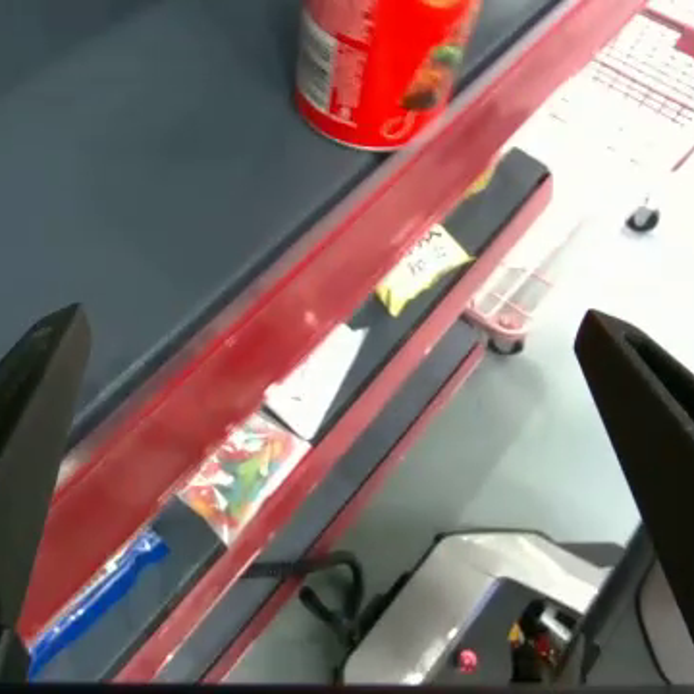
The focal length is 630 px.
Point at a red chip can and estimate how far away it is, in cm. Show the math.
Pixel: (378, 66)
Endpoints: (297, 75), (455, 75)
Size in pixels = 455 - 297 = 158 px
Physical size ≈ 6.2 cm
Depth = focal length · physical size / size in pixels = 630 · 6.2 / 158 = 24.7 cm
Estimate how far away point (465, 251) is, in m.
0.758
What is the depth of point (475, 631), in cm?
88.6
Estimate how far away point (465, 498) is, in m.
1.153
